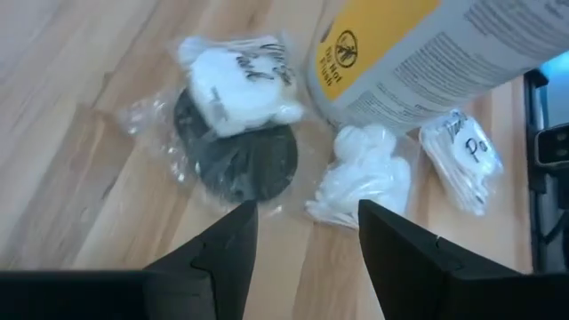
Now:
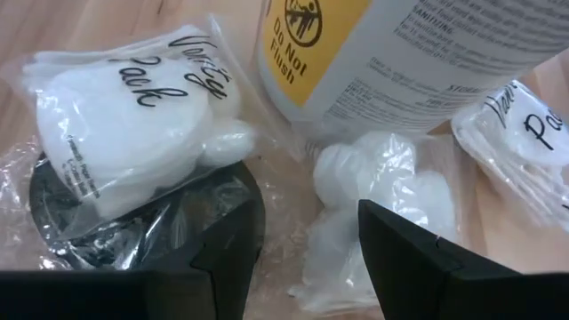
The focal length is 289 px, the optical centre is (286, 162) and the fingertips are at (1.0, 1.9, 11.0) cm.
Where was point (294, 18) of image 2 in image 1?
[341, 50]
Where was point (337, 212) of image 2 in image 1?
[344, 164]
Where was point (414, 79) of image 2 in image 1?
[398, 97]
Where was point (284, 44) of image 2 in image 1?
[330, 62]
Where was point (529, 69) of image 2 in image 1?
[463, 105]
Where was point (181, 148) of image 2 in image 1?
[267, 108]
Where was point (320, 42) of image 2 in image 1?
[353, 67]
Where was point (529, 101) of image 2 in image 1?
[472, 130]
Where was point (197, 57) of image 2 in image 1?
[278, 58]
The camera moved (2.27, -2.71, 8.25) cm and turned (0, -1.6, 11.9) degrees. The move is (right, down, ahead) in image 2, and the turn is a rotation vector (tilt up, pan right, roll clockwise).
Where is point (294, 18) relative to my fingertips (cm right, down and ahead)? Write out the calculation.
Match in image 1: (341, 50)
Lens distortion: small
Corrected for the turn = (341, 50) rotated by (0, 1.6, -11.9) degrees = (325, 40)
Parallax in x = 325 - 294 = 31 px
Pixels from centre = 325 - 286 = 39 px
Depth = (focal length * move right - pixels from centre * move ahead) / parallax = (289 * 2.27 - 39 * 8.25) / 31 = (656.03 - 321.75) / 31 = 334.28 / 31 = 10.8 cm
Right of the camera = (x - centre x) * depth / focal length = (294 - 286) * 10.8 / 289 = 0.3 cm
Down from the camera = (y - centre y) * depth / focal length = (18 - 162) * 10.8 / 289 = -5.4 cm
Offset = (right, down, depth) - fingertips = (0.3, -5.4, 10.8) - (1.0, 1.9, 11.0) = (-0.7, -7.3, -0.2) cm
Between the fingers? no
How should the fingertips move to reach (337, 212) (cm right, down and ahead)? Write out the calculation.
Match in image 1: (344, 164)
Lens distortion: small
Corrected for the turn = (344, 164) rotated by (0, 1.6, -11.9) degrees = (352, 151)
Parallax in y = 151 - 212 = -61 px
Pixels from centre = 151 - 162 = -11 px
Depth = (focal length * move down - pixels from centre * move ahead) / parallax = (289 * (-2.71) - (-11) * 8.25) / (-61) = (-783.19 - (-90.75)) / (-61) = -692.44 / (-61) = 11.4 cm
Right of the camera = (x - centre x) * depth / focal length = (337 - 286) * 11.4 / 289 = 2.0 cm
Down from the camera = (y - centre y) * depth / focal length = (212 - 162) * 11.4 / 289 = 2.0 cm
Offset = (right, down, depth) - fingertips = (2.0, 2.0, 11.4) - (1.0, 1.9, 11.0) = (1.0, 0.1, 0.4) cm
Between the fingers? yes
